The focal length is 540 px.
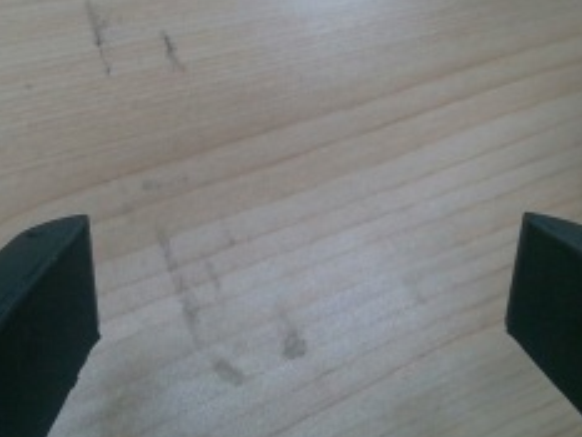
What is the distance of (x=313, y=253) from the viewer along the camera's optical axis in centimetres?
14.6

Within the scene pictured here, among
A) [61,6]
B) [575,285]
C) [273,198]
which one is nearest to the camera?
[575,285]

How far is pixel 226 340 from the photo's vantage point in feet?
0.43

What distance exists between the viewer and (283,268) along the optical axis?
143 millimetres

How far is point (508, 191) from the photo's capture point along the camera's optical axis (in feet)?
0.54

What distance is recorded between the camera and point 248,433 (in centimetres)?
12.2

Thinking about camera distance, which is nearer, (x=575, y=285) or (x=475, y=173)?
(x=575, y=285)

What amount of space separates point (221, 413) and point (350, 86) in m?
0.11

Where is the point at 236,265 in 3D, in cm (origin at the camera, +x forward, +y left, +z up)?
(14.1, 1.5, -1.2)

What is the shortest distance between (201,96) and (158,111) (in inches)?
0.56

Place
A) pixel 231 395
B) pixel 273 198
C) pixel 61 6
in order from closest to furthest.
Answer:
pixel 231 395 < pixel 273 198 < pixel 61 6

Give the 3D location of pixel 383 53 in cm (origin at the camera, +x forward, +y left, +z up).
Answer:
(18.4, -3.0, 5.5)

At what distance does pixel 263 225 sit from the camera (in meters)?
0.15

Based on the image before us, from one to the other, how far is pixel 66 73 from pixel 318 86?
7.9 centimetres

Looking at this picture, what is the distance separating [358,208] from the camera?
0.507 feet

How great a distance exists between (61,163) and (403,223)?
0.10 meters

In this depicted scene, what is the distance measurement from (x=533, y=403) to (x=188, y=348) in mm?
84

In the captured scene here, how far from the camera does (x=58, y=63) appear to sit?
0.17 meters

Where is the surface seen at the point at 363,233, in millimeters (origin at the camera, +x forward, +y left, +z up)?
(151, -19, -4)

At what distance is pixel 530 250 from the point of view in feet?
0.32

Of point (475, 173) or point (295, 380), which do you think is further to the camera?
point (475, 173)

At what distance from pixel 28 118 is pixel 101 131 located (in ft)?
0.07
